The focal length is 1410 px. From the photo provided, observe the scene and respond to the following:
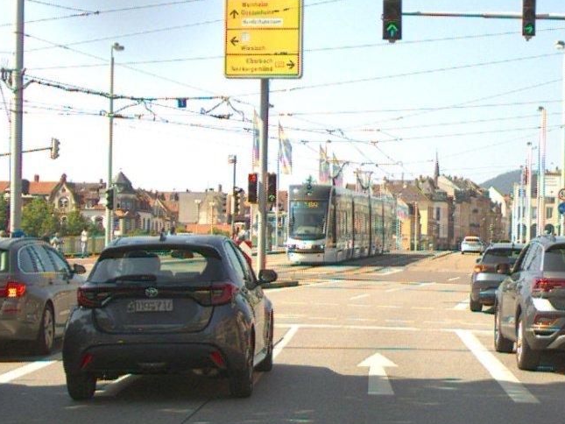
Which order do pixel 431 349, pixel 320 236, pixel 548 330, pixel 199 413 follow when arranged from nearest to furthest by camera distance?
pixel 199 413
pixel 548 330
pixel 431 349
pixel 320 236

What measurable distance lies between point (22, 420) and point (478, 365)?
258 inches

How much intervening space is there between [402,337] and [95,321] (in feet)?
29.9

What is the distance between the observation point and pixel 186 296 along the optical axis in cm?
1251

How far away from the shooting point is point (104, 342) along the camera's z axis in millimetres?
12529

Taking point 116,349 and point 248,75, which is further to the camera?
point 248,75

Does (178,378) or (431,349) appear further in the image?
(431,349)

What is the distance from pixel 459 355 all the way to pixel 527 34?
459 inches

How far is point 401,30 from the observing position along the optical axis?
28380 mm

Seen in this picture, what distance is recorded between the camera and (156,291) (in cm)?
1263

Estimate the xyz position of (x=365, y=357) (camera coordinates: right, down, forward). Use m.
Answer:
(1.04, 1.74, 17.59)

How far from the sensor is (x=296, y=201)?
66.1m

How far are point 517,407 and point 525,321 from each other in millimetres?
4156

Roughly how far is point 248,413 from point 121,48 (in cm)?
6268

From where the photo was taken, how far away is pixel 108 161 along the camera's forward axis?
7275 cm

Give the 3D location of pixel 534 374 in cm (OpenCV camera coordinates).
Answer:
(286, 175, 1584)

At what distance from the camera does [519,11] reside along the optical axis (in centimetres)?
2849

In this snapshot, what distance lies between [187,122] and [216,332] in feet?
110

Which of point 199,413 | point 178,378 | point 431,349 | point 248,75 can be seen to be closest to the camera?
point 199,413

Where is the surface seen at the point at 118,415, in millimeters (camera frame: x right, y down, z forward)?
(-1380, 1641, 12030)

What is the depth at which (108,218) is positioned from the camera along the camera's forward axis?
7237cm

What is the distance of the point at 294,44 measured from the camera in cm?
4159

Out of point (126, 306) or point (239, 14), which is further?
point (239, 14)
